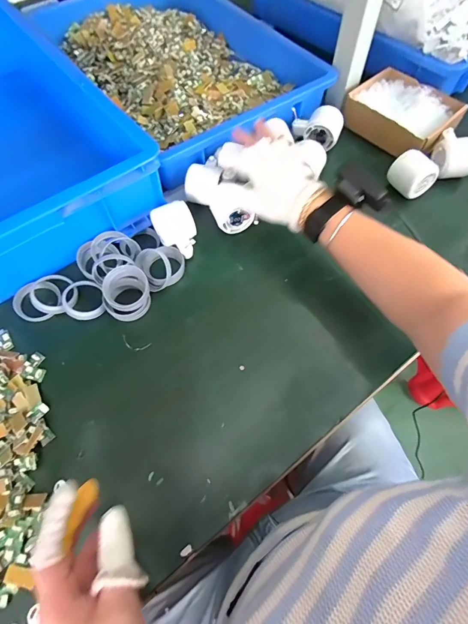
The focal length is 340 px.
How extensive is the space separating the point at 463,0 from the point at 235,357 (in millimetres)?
744

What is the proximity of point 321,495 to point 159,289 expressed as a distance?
1.235 ft

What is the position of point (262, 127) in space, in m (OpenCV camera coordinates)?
(0.043, -0.274, 0.507)

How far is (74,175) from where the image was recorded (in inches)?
25.56

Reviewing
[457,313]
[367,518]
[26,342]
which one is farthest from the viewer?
[26,342]

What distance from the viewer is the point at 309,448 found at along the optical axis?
1.283 feet

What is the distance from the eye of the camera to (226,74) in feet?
2.39

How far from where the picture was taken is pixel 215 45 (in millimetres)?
765

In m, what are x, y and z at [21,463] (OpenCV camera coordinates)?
(-0.237, 0.169, 0.382)

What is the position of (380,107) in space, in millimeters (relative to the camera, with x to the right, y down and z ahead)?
(270, -377, 630)

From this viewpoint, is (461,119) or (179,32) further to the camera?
(179,32)

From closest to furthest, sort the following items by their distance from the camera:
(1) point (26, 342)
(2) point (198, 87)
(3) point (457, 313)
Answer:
(3) point (457, 313) → (1) point (26, 342) → (2) point (198, 87)

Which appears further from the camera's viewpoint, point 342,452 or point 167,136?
point 167,136

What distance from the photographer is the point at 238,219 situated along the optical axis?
0.52m

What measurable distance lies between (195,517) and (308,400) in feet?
0.59

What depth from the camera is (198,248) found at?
56.7 centimetres

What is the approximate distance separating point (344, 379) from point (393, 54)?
63.3 centimetres

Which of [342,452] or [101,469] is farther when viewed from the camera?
[342,452]

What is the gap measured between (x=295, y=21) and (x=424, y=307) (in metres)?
0.77

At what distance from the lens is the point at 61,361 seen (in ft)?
1.45

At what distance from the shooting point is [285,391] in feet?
1.38

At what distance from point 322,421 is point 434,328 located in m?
0.16

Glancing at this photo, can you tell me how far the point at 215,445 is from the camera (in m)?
0.40
